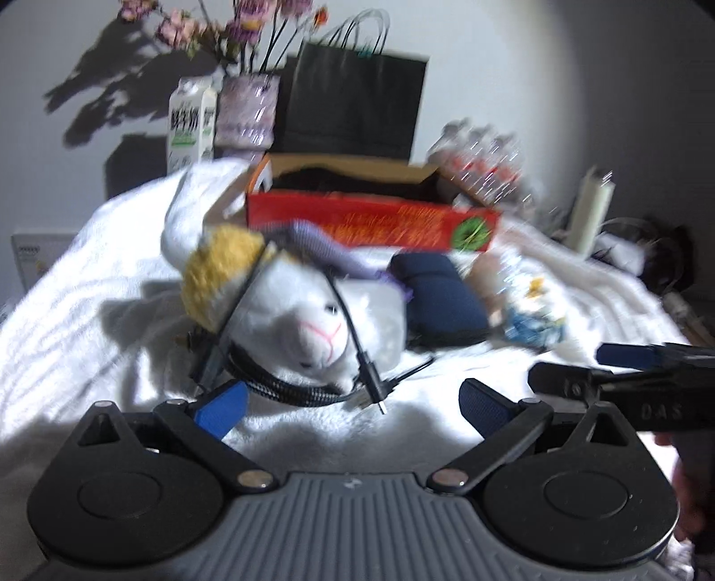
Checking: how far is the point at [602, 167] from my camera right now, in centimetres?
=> about 73.0 centimetres
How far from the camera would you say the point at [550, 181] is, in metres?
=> about 0.750 metres
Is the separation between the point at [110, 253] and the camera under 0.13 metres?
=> no
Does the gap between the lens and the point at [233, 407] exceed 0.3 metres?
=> no
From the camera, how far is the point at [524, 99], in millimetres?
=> about 635 millimetres
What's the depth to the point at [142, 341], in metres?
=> about 0.196 metres
